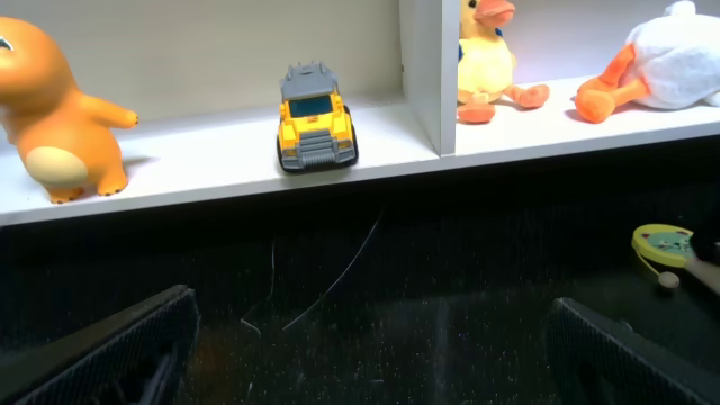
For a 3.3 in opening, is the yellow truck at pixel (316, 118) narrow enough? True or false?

true

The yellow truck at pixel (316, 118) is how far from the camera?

0.276 m

